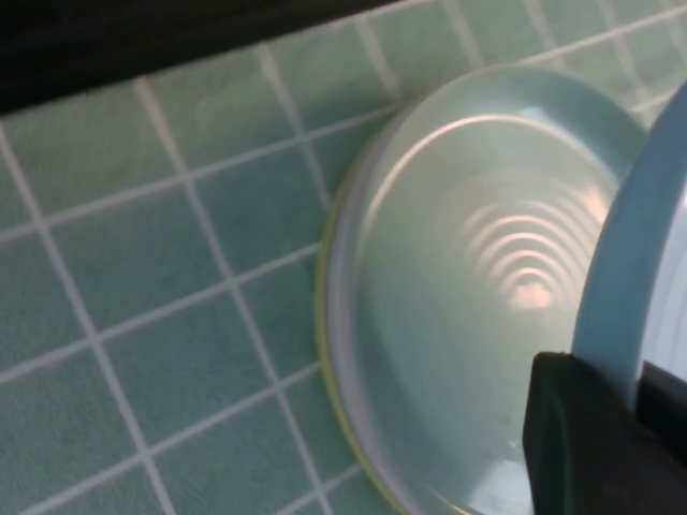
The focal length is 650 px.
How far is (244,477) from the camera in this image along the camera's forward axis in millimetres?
220

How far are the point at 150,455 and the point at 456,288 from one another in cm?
13.1

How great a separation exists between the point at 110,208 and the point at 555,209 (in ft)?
0.606

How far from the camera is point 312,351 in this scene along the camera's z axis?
237 mm

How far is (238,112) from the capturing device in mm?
241

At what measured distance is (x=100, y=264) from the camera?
214mm

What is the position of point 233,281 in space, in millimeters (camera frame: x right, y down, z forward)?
(-36, 5, 230)

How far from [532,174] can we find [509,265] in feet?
0.141

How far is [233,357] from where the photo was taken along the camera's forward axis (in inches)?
8.87

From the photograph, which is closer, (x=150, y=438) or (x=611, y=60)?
(x=150, y=438)

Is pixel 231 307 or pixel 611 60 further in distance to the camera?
pixel 611 60

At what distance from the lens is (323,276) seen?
24.1 centimetres

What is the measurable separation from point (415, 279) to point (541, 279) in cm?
6.1

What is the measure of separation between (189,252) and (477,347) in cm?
11.9

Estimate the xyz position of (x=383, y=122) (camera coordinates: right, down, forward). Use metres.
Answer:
(0.019, -0.058, 0.264)

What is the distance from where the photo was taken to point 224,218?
23.2 cm

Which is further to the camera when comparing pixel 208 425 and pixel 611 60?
pixel 611 60

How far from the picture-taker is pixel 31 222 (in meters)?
0.207

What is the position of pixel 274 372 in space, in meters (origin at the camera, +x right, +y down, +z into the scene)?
(-0.022, 0.038, 0.230)

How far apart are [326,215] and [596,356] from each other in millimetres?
155

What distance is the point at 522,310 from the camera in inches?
10.75
